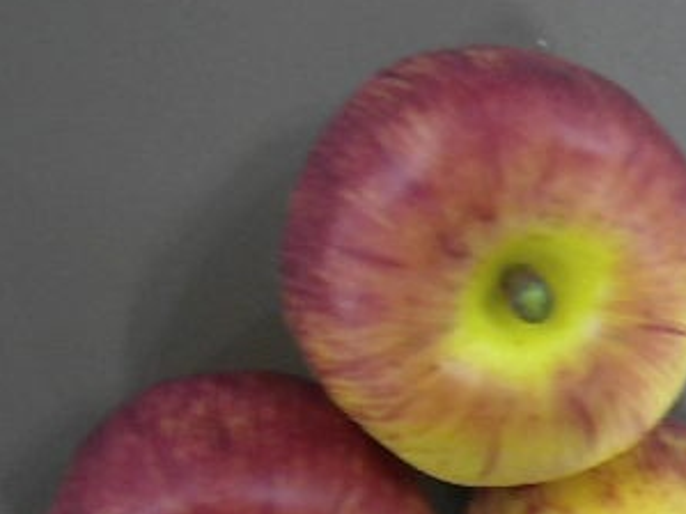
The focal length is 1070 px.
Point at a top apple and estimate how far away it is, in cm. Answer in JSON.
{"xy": [501, 251], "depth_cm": 15.3}
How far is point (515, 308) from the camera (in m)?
0.15
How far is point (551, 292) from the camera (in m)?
0.16
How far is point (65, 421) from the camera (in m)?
0.21
